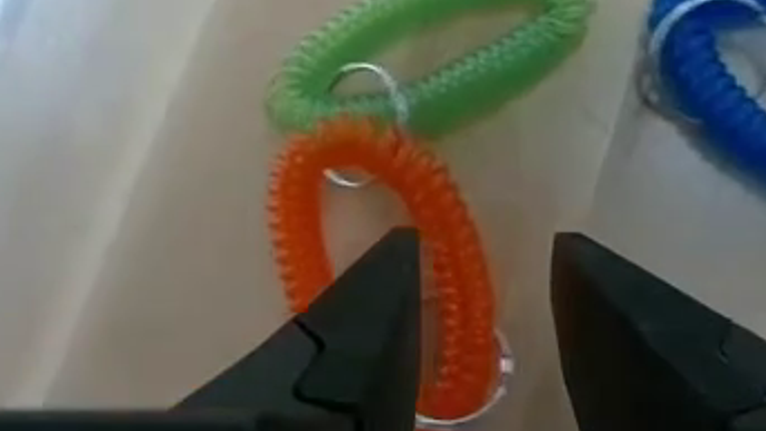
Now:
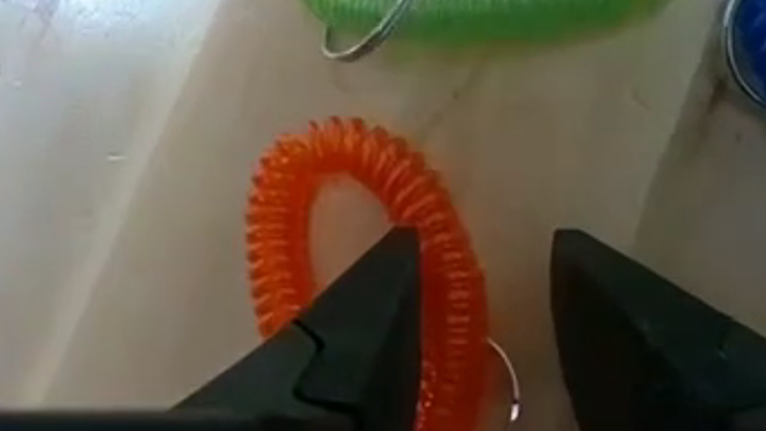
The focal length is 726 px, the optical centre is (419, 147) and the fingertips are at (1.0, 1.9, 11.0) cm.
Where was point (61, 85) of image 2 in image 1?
[31, 102]
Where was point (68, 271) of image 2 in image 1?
[58, 274]
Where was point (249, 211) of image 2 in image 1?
[271, 205]
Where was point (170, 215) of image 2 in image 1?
[170, 216]
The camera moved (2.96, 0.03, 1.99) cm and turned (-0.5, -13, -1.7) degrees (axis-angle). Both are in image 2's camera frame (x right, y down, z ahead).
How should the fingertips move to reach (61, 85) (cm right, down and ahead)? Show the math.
Same point in image 1: (31, 102)
Lens distortion: small
Corrected for the turn = (31, 102) rotated by (0.5, 13, 1.7) degrees = (224, 92)
Disparity in x = 224 - 61 = 163 px
Pixels from centre = 224 - 419 = -195 px
Depth = (focal length × move right - pixels from centre × move ahead) / disparity = (726 × 2.96 - (-195) × 1.99) / 163 = (2148.96 - (-388.05)) / 163 = 2537.01 / 163 = 15.6 cm
Right of the camera = (x - centre x) × depth / focal length = (61 - 419) × 15.6 / 726 = -7.7 cm
Down from the camera = (y - centre y) × depth / focal length = (85 - 147) × 15.6 / 726 = -1.3 cm
From the fingertips = (right, down, depth) - fingertips = (-7.7, -1.3, 15.6) - (1.0, 1.9, 11.0) = (-8.7, -3.2, 4.6) cm
Between the fingers? no
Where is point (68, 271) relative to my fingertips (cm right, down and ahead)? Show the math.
Same point in image 1: (58, 274)
Lens distortion: small
Corrected for the turn = (58, 274) rotated by (0.5, 13, 1.7) degrees = (243, 250)
Disparity in x = 243 - 68 = 175 px
Pixels from centre = 243 - 419 = -176 px
Depth = (focal length × move right - pixels from centre × move ahead) / disparity = (726 × 2.96 - (-176) × 1.99) / 175 = (2148.96 - (-350.24)) / 175 = 2499.2 / 175 = 14.3 cm
Right of the camera = (x - centre x) × depth / focal length = (68 - 419) × 14.3 / 726 = -6.9 cm
Down from the camera = (y - centre y) × depth / focal length = (271 - 147) × 14.3 / 726 = 2.4 cm
From the fingertips = (right, down, depth) - fingertips = (-6.9, 2.4, 14.3) - (1.0, 1.9, 11.0) = (-7.9, 0.5, 3.3) cm
Between the fingers? no
